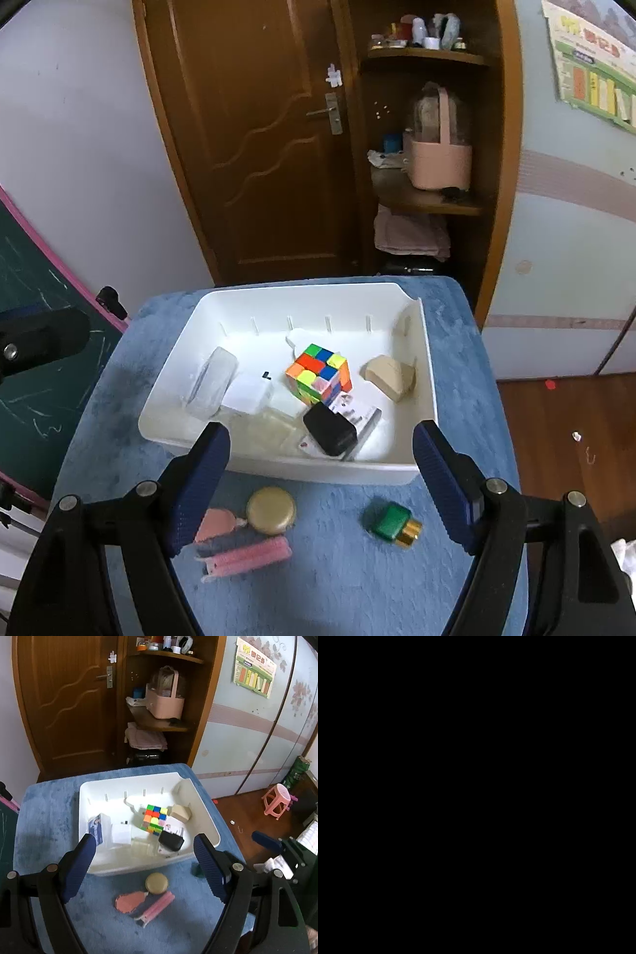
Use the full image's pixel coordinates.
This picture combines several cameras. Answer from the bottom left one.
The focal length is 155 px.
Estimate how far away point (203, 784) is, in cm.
117.2
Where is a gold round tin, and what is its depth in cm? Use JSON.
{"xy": [157, 883], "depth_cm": 30.9}
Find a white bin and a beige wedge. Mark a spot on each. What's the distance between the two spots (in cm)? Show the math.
White bin: pixel (206, 810), depth ≈ 36.9 cm
Beige wedge: pixel (180, 813), depth ≈ 43.1 cm
Difference in the image plane ≈ 5.3 cm
Depth difference = 43.1 - 36.9 = 6.2 cm
Total distance = √(difference in the image plane² + depth difference²) = √(5.3² + 6.2²) = 8.2 cm
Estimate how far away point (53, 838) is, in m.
0.37
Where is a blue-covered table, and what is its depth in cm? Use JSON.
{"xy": [47, 818], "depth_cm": 40.4}
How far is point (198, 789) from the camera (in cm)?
53.0
